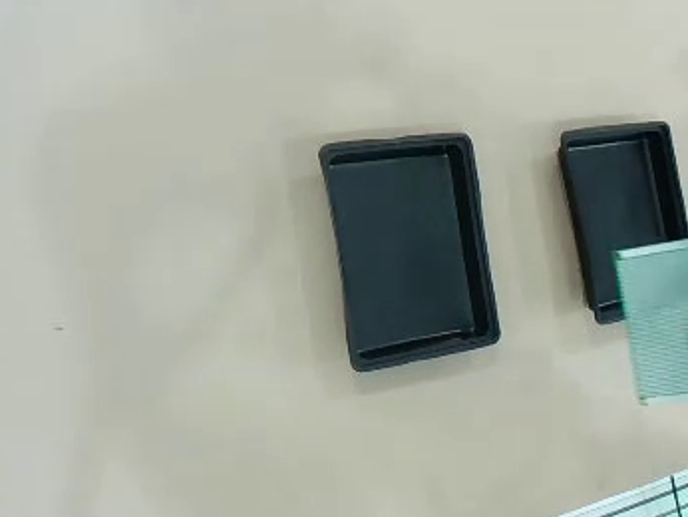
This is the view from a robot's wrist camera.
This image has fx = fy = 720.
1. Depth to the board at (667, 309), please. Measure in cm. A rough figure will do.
Close to 48 cm.
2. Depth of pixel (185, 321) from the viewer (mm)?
Depth: 584 mm.
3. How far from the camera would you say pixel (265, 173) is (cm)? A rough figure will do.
It's 61 cm away.
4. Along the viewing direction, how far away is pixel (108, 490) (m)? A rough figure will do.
Estimated at 0.56 m.
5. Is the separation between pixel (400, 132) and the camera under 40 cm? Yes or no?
No.
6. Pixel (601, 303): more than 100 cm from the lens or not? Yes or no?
No.
